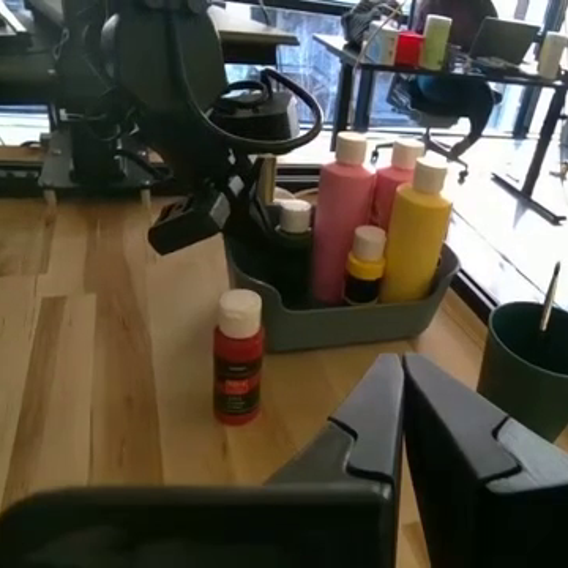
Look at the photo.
Question: Working up from the photo's lower edge, would the dark cup located at (x=534, y=396) be met later than the bottle located at (x=422, y=210)?
Answer: No

Question: If pixel rows were numbered from the bottom of the photo upward, which of the bottle located at (x=422, y=210) or the dark cup located at (x=534, y=396) would sit on a higher-numbered row?
Answer: The bottle

Question: Would sliding the dark cup located at (x=534, y=396) a little rightward in the image bring it nearer to the bottle located at (x=422, y=210)?
Answer: No

Question: If you ran np.flipud on the photo, which side would the dark cup located at (x=534, y=396) appear on, left or right?
Answer: Right

